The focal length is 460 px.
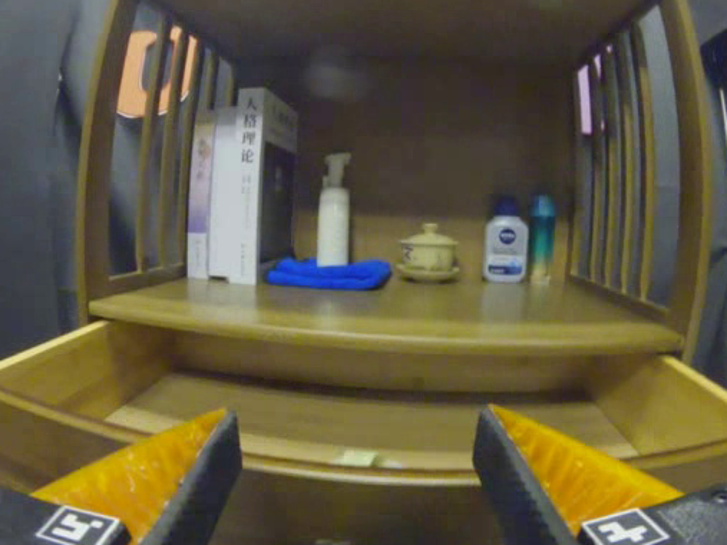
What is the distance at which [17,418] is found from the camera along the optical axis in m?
0.180

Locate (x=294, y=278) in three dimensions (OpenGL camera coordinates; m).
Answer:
(-0.082, -0.010, -0.551)

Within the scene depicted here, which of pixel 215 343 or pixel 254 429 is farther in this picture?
pixel 215 343

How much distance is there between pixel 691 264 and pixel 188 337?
517 mm

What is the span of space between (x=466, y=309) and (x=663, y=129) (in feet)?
2.505

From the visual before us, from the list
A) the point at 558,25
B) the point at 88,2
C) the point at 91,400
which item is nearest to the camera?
the point at 91,400

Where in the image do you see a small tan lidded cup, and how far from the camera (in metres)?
(428,251), 0.599 metres

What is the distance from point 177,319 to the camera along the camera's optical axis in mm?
374

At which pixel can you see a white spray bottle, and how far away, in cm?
(333, 211), 63.6 cm

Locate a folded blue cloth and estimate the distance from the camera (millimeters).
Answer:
(327, 274), 554 millimeters

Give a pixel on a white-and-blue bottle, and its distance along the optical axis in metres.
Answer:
(506, 238), 0.625 metres

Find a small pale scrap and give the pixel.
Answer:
(356, 458)

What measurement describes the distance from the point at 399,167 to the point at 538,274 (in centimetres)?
27.5

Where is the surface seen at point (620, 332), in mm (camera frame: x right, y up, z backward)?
(222, -64, -356)

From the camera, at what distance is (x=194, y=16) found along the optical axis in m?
0.447

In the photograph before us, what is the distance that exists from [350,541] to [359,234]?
55.5 centimetres

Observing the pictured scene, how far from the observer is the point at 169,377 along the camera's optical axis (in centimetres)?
48.7

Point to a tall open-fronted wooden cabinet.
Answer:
(677, 144)

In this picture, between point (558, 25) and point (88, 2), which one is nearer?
point (558, 25)

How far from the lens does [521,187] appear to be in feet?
2.120

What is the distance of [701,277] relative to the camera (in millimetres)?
307

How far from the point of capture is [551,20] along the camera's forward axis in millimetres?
422

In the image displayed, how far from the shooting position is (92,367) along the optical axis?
0.359 meters
